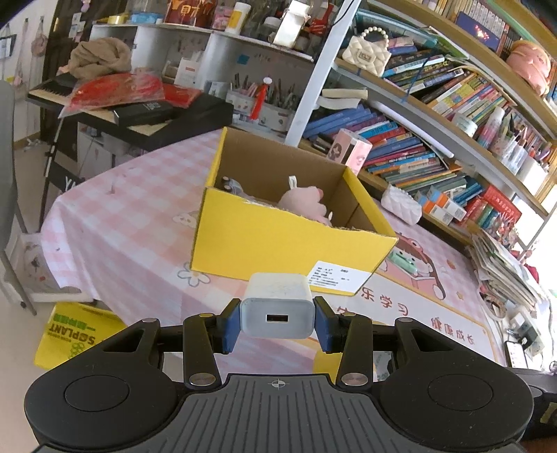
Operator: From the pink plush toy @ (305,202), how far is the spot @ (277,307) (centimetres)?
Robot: About 28.2 cm
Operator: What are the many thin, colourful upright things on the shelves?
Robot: Books
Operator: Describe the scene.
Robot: A cluttered room has a table covered with a light cloth, with an open yellow box on it holding a soft pink toy. Shelves packed with books and small items stand on the right, and a dark keyboard-like instrument sits at the left. A black gripper with blue-ringed parts is in the foreground.
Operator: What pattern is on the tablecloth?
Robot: It has a fine pink-and-white checked pattern.
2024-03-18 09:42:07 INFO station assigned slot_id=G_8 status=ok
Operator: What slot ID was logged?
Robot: G_8
